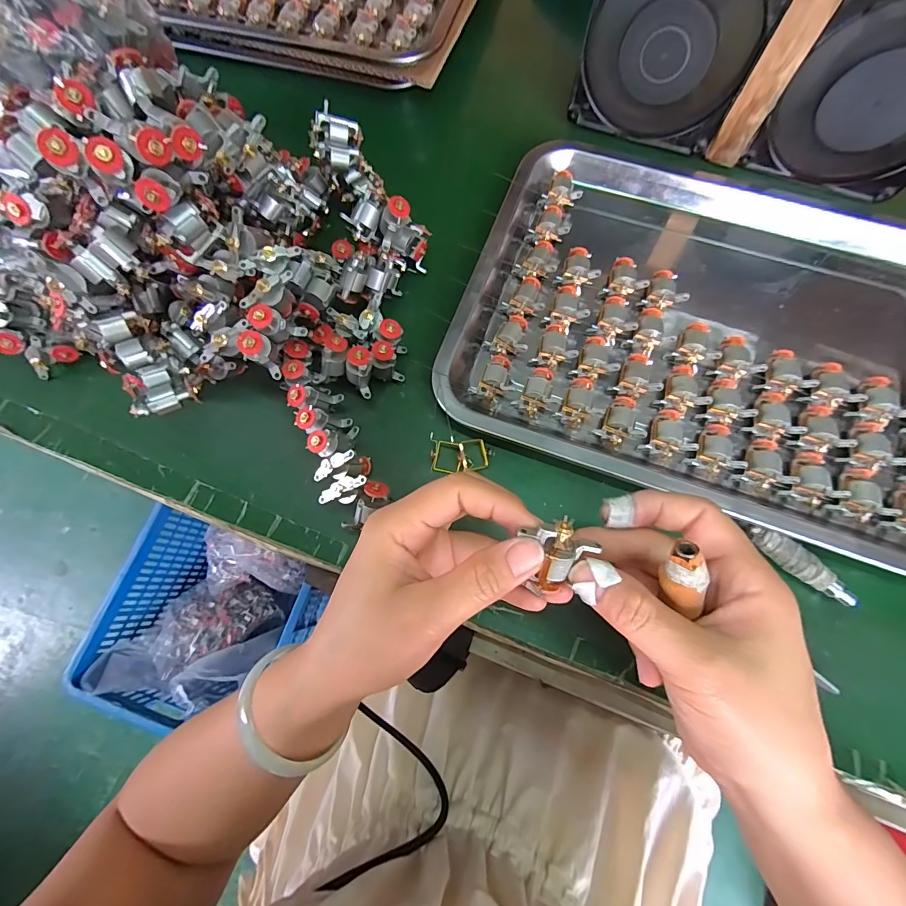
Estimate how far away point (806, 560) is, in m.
0.249
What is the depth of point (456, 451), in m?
0.277
